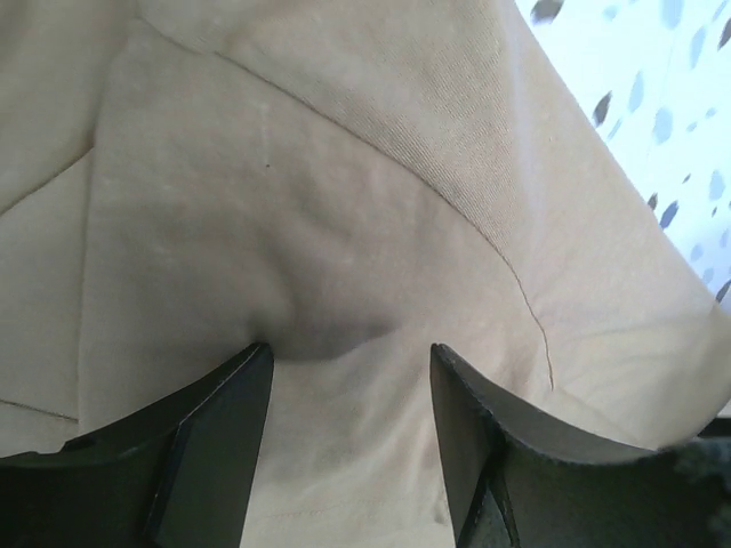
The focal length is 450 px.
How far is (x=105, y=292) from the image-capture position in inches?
4.68

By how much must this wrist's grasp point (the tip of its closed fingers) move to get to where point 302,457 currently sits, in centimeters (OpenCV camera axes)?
(-1.9, 4.4, 2.1)

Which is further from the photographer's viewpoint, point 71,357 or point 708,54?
point 708,54

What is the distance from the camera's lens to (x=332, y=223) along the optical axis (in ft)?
0.454

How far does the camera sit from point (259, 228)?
0.427ft

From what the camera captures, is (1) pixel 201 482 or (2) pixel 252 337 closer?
(1) pixel 201 482

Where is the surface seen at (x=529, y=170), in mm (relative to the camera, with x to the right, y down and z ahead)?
(59, -41, 168)

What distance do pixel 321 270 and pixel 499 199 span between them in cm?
7.3

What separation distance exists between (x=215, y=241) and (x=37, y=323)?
50 millimetres

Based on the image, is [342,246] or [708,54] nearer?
[342,246]

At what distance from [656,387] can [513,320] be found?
6.76 inches

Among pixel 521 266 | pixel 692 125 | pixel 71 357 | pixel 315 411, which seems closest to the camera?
pixel 71 357

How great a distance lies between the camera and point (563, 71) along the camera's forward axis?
162 mm

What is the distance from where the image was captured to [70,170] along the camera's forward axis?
0.106 meters

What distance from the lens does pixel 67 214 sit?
10.9 centimetres

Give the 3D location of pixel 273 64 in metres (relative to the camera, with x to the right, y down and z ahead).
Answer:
(-0.026, -0.056, 0.116)

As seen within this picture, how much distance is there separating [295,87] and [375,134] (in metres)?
0.027

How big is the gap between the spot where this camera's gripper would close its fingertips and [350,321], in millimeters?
12

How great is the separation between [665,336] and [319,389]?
0.758 ft

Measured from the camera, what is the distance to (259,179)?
0.126m

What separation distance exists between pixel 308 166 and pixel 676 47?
0.169 m

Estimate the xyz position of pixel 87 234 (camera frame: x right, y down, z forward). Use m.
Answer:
(-0.073, -0.011, 0.112)

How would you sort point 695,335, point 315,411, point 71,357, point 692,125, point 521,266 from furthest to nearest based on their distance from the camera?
point 695,335 > point 692,125 > point 521,266 > point 315,411 > point 71,357

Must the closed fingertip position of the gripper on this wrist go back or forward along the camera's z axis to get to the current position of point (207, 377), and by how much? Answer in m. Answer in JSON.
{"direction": "back", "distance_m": 0.040}

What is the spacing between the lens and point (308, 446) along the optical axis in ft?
0.555

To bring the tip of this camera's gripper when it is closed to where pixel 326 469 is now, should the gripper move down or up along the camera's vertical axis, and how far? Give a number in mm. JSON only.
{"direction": "down", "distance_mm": 52}

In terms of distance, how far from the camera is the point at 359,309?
0.509ft
